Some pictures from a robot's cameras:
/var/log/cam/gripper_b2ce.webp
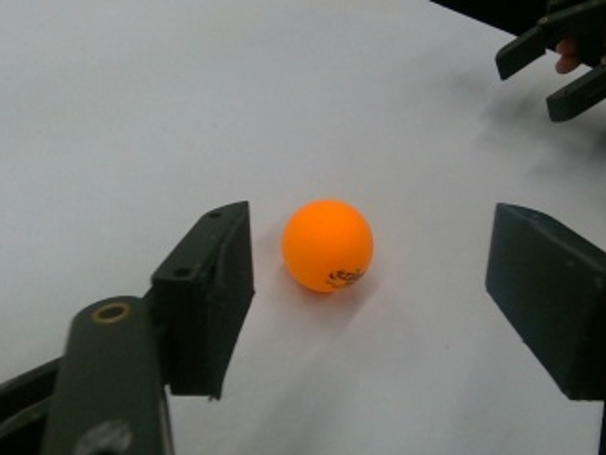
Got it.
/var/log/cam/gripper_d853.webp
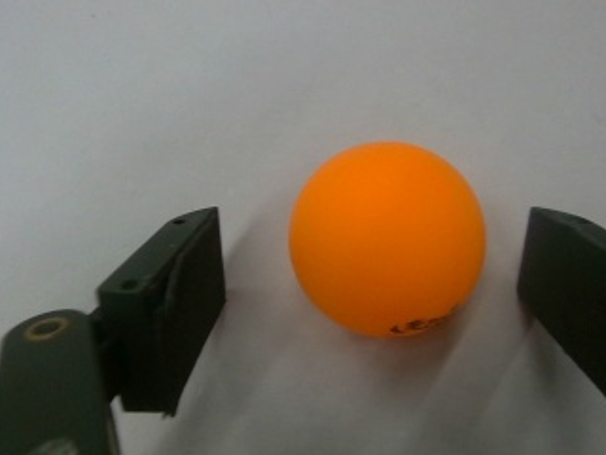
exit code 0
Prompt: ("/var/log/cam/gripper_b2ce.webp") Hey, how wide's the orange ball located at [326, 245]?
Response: approx. 3.9 centimeters

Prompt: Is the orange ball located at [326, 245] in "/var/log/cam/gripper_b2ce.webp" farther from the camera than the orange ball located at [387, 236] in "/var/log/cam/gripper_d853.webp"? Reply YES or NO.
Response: YES

